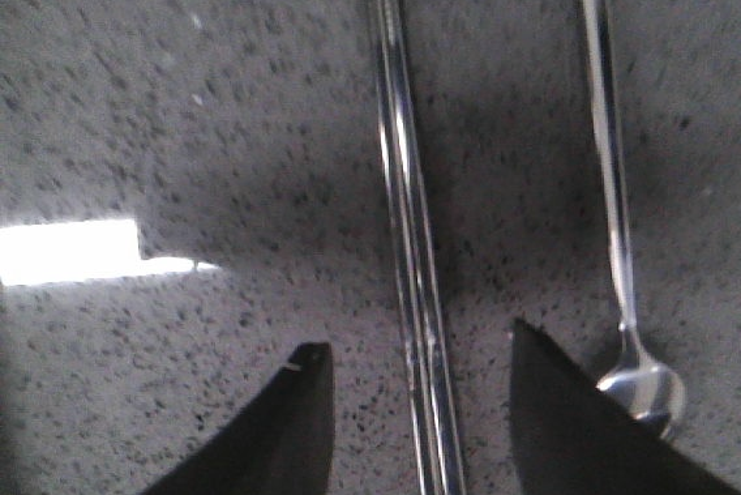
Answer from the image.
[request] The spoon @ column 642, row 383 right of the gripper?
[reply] Yep.
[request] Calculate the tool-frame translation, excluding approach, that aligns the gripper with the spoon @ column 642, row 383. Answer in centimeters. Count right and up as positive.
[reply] [6.5, -4.5]
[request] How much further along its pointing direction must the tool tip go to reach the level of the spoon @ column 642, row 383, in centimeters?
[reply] 6.6
